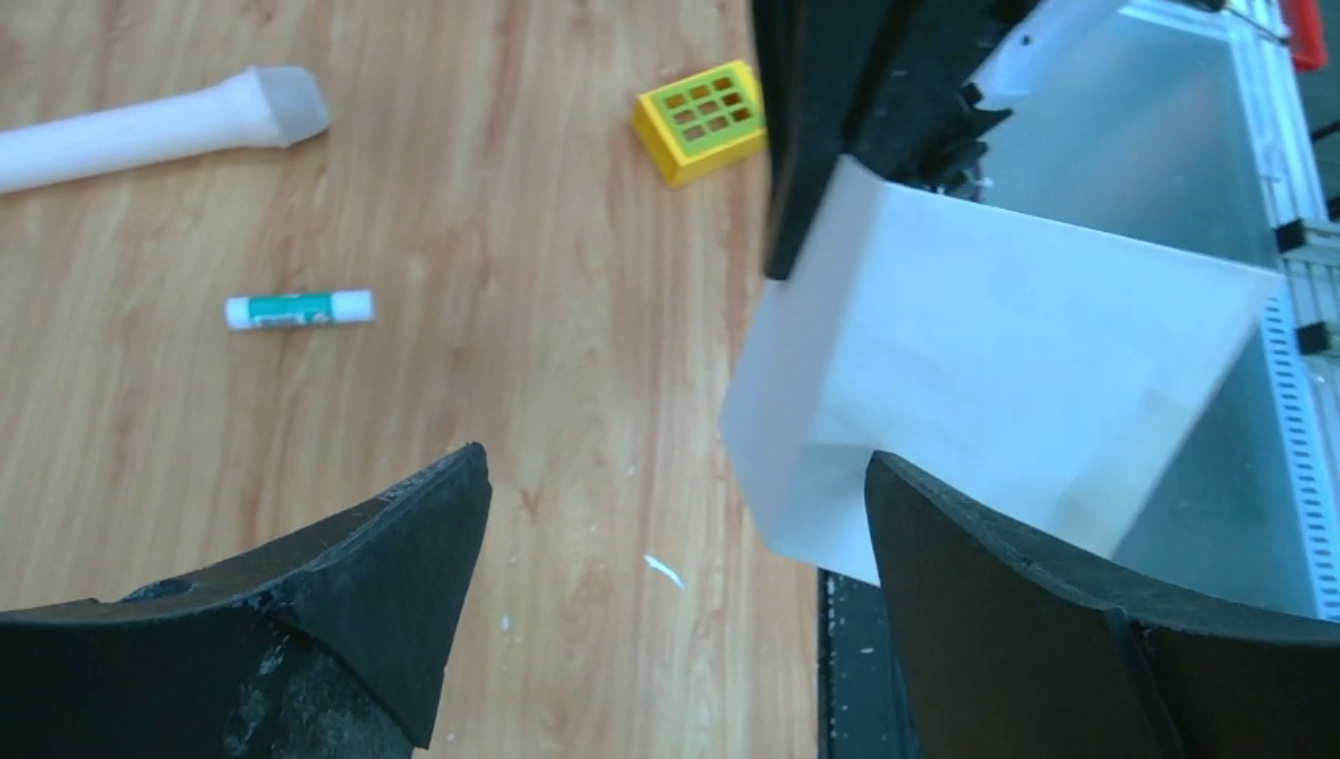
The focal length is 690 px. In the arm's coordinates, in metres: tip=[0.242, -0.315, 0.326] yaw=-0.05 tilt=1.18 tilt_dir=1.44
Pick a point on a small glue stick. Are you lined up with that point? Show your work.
Small glue stick: pixel (299, 309)
Going straight down, the gripper lands at: (577, 541)
Error right in the picture ≈ -0.180 m
Error up in the picture ≈ 0.134 m
Picture right, in the arm's axes = (cos(yaw), sin(yaw)) = (cos(-0.05), sin(-0.05)) = (0.999, -0.050)
Picture up, in the arm's axes = (-sin(yaw), cos(yaw)) = (0.050, 0.999)
Move = error right * picture right + error up * picture up = -0.180 * (0.999, -0.050) + 0.134 * (0.050, 0.999) = (-0.173, 0.143) m
Goal = tip + move = (0.242, -0.315) + (-0.173, 0.143) = (0.069, -0.172) m
Distance to move = sqrt((-0.173)^2 + 0.143^2) = 0.224 m
Lined up (within 0.02 m)? 0.224 >= 0.02, so no
